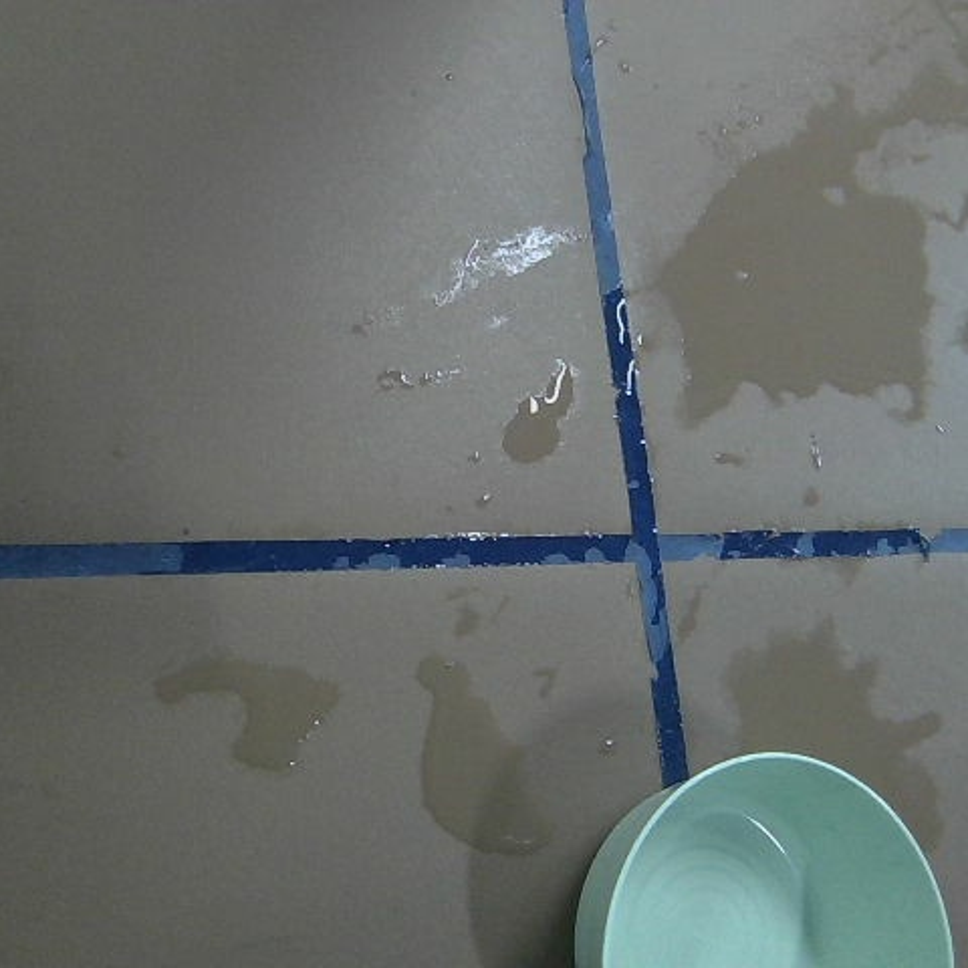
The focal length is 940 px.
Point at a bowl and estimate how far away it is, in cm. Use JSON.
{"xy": [771, 862], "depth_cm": 31.6}
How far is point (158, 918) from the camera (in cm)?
26.2
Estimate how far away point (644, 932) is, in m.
0.299
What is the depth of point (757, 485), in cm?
35.7
